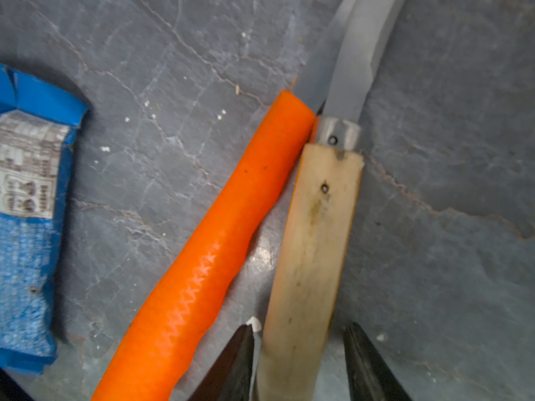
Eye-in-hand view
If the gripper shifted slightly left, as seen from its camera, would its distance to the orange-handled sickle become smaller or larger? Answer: Smaller
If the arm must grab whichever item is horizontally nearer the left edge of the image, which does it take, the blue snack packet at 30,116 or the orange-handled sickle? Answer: The blue snack packet
